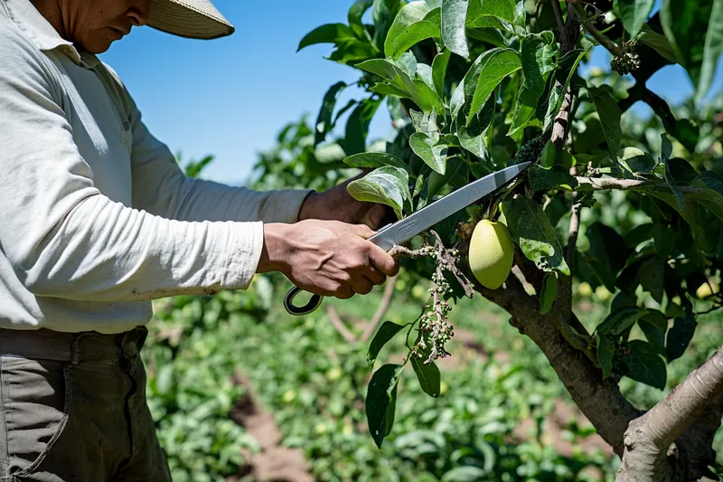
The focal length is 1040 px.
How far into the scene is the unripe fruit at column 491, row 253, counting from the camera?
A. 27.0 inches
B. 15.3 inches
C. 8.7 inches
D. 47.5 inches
D
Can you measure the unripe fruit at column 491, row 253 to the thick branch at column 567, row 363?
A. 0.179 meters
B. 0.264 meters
B
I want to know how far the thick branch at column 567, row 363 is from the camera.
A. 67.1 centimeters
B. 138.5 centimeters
B
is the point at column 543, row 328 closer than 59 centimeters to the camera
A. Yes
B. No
B
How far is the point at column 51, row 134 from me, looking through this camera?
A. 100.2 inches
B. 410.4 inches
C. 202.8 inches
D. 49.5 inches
D
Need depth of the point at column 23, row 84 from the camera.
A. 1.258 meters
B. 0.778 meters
A
